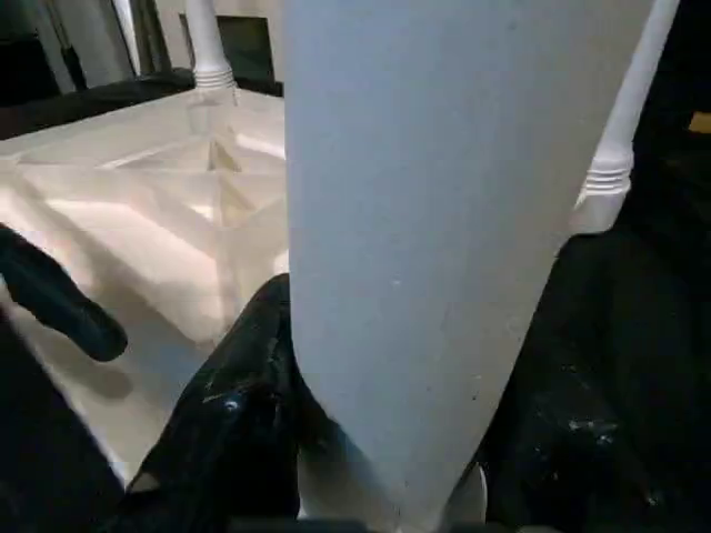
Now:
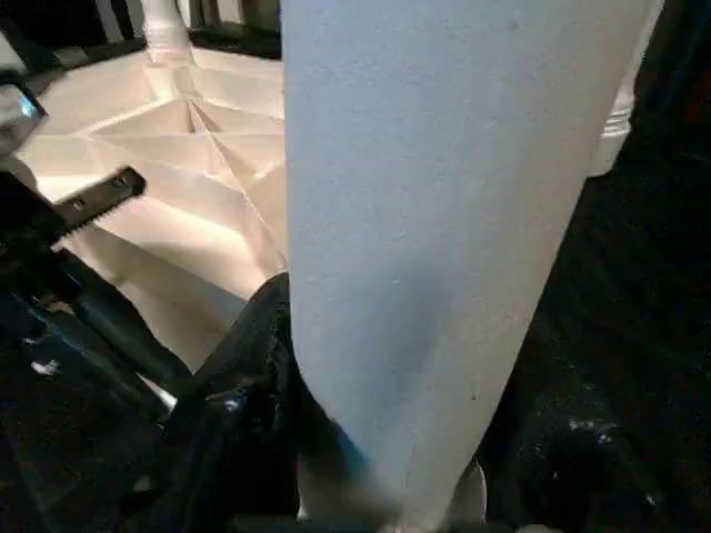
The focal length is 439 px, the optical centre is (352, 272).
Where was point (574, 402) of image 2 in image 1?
on the gripper
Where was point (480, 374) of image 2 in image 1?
on the gripper
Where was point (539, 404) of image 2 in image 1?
on the gripper
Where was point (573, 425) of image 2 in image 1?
on the gripper
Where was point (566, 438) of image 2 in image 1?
on the gripper
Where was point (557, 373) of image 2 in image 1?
on the gripper
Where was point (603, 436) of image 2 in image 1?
on the gripper
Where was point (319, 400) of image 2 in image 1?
on the gripper
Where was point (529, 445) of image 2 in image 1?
on the gripper
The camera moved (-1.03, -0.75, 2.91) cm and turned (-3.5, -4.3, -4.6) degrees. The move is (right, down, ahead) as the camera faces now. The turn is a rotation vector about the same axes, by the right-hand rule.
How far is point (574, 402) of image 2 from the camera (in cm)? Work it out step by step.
Same point in image 1: it moves with the camera, so can't triangulate
Estimated depth ≈ 6.2 cm
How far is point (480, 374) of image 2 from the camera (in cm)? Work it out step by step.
Same point in image 1: it moves with the camera, so can't triangulate
Estimated depth ≈ 6.4 cm
